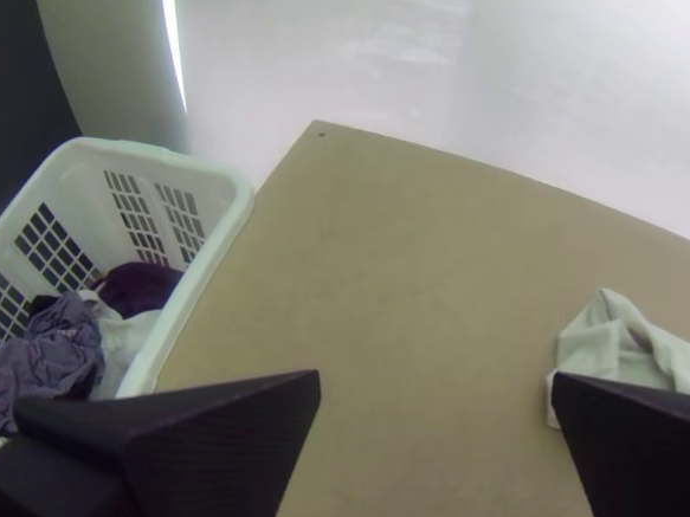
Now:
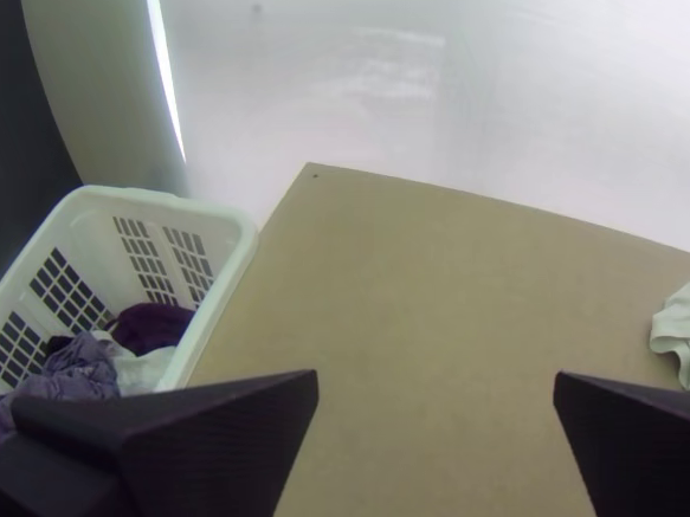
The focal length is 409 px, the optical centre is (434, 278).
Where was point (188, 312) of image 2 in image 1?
[177, 275]
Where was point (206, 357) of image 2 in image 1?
[190, 329]
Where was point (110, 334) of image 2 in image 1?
[97, 293]
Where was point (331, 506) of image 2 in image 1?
[317, 503]
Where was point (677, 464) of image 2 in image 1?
on the gripper
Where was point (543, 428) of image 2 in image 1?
[549, 430]
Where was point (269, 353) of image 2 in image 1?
[258, 328]
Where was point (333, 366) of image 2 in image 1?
[329, 349]
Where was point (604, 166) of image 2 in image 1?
[627, 151]
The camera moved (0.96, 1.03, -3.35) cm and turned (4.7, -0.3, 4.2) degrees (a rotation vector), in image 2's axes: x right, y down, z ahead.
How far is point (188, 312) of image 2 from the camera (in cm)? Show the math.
Same point in image 1: (177, 275)
Lens distortion: too large to triangulate
Depth ~ 58.9 cm
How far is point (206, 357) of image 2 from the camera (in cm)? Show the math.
Same point in image 1: (190, 329)
Lens distortion: too large to triangulate
Depth ~ 33.1 cm
